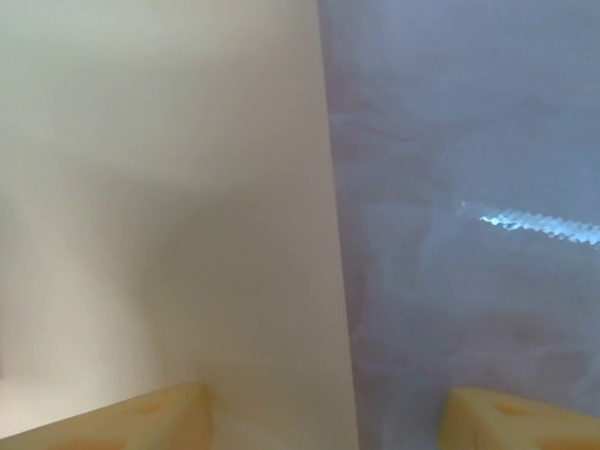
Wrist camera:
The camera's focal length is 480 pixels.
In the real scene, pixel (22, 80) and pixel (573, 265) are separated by four inches, point to point.
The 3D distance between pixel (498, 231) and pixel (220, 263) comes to two inches.
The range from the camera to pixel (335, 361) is four inches.
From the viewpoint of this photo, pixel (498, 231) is three inches away.
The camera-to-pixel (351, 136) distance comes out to three inches.
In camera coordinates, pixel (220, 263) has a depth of four inches.
